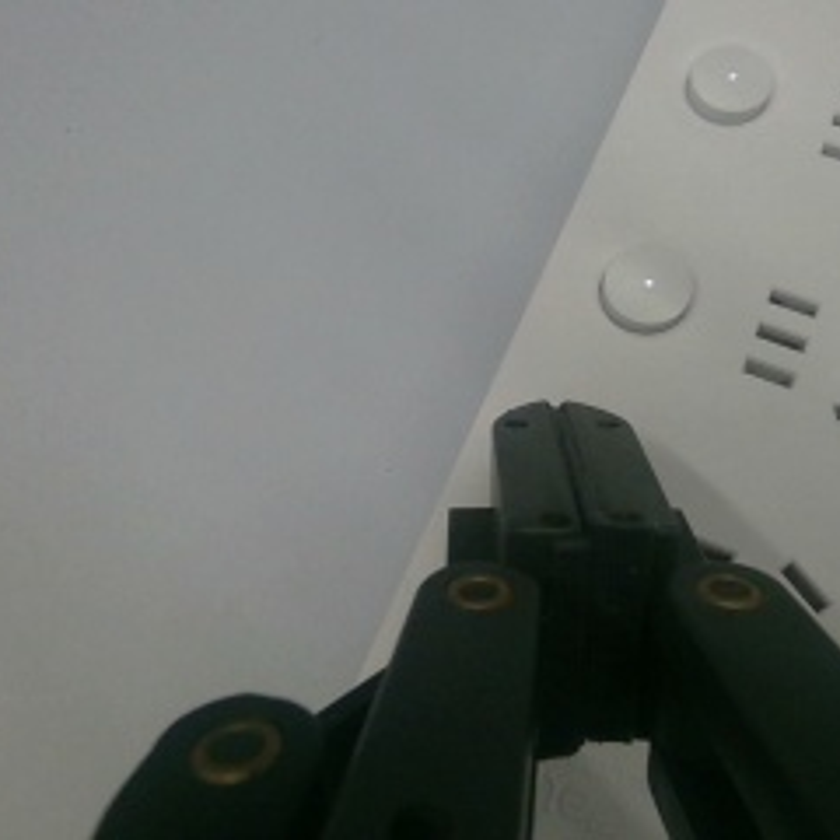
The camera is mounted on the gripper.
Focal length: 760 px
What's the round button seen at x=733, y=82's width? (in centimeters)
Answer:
1.4 centimeters.
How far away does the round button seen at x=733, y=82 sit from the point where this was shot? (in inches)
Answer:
5.2 inches.
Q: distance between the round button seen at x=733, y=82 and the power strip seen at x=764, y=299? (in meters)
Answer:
0.041 meters.
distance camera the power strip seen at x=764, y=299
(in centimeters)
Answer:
12.0 centimeters.
